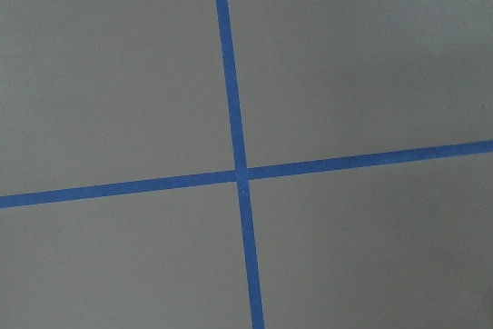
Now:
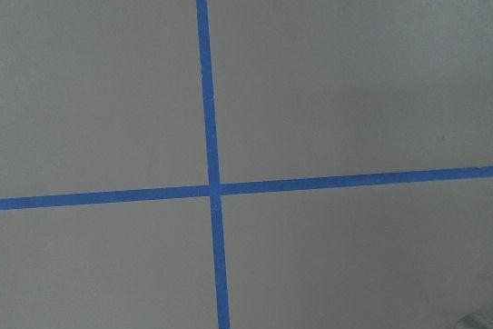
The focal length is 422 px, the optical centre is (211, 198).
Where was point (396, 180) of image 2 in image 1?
[434, 155]
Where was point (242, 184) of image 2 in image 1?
[270, 167]
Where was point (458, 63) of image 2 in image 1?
out of view
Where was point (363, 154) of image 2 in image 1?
[398, 129]
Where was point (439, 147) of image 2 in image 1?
[479, 118]
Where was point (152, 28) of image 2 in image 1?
[168, 6]
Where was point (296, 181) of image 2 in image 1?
[327, 161]
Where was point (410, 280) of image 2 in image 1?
[452, 260]
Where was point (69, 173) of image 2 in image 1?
[89, 164]
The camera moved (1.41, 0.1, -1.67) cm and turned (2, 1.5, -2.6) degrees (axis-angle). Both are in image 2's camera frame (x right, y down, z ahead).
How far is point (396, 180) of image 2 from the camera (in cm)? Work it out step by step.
In image 1: (434, 155)
Lens distortion: small
Corrected for the turn = (434, 155) rotated by (-2, -1.5, 2.6) degrees = (421, 180)
Disparity in x = 421 − 396 = 25 px
Pixels from centre = 421 − 211 = 210 px
Depth = (focal length × move right − pixels from centre × move ahead) / disparity = (422 × 1.41 − 210 × (-1.67)) / 25 = (595.02 − (-350.7)) / 25 = 945.72 / 25 = 37.8 cm
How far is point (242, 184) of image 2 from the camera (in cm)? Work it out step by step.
In image 1: (270, 167)
Lens distortion: small
Corrected for the turn = (270, 167) rotated by (-2, -1.5, 2.6) degrees = (260, 184)
Disparity in x = 260 − 242 = 18 px
Pixels from centre = 260 − 211 = 49 px
Depth = (focal length × move right − pixels from centre × move ahead) / disparity = (422 × 1.41 − 49 × (-1.67)) / 18 = (595.02 − (-81.83)) / 18 = 676.85 / 18 = 37.6 cm
